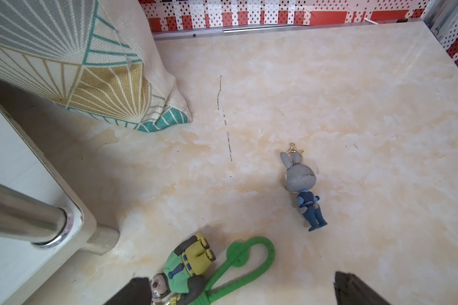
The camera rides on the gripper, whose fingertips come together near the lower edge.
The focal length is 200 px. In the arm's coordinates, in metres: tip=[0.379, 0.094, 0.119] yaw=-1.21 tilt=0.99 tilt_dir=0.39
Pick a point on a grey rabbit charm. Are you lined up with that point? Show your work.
Grey rabbit charm: pixel (300, 176)
Going straight down, the gripper lands at: (247, 298)
Gap right in the image ≈ 0.056 m
Gap up in the image ≈ 0.103 m
Image right, in the arm's axes = (cos(yaw), sin(yaw)) = (cos(-1.21), sin(-1.21)) = (0.353, -0.936)
Image up, in the arm's axes = (-sin(yaw), cos(yaw)) = (0.936, 0.353)
Move = gap right · image right + gap up · image up = 0.056 · (0.353, -0.936) + 0.103 · (0.936, 0.353) = (0.116, -0.016) m
Target = tip + move = (0.379, 0.094) + (0.116, -0.016) = (0.495, 0.078) m
Distance to move = √(0.116² + (-0.016)²) = 0.117 m
Lined up (within 0.02 m)? 0.117 ≥ 0.02, so no
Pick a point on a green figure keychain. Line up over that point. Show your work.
Green figure keychain: pixel (182, 279)
Going straight down, the gripper lands at: (247, 298)
Gap right in the image ≈ -0.057 m
Gap up in the image ≈ 0.013 m
Image right, in the arm's axes = (cos(yaw), sin(yaw)) = (cos(-1.21), sin(-1.21)) = (0.353, -0.936)
Image up, in the arm's axes = (-sin(yaw), cos(yaw)) = (0.936, 0.353)
Move = gap right · image right + gap up · image up = -0.057 · (0.353, -0.936) + 0.013 · (0.936, 0.353) = (-0.008, 0.058) m
Target = tip + move = (0.379, 0.094) + (-0.008, 0.058) = (0.371, 0.152) m
Distance to move = √((-0.008)² + 0.058²) = 0.059 m
Already lined up (within 0.02 m)? 0.059 ≥ 0.02, so no
